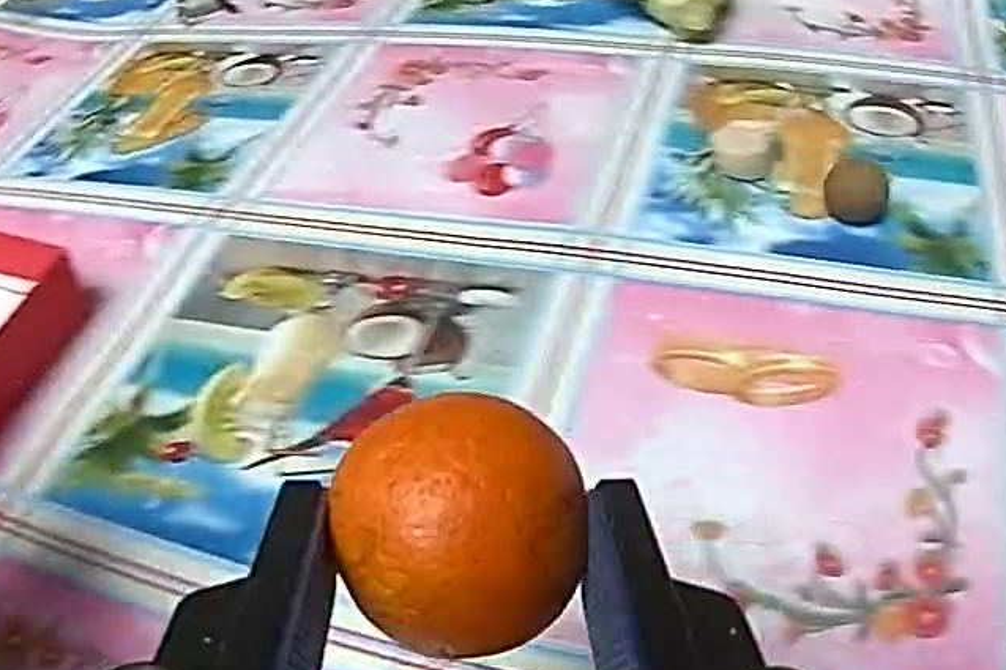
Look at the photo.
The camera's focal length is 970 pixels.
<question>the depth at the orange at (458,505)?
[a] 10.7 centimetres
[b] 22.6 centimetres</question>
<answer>a</answer>
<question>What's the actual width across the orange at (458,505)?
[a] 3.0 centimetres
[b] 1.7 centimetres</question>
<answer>a</answer>
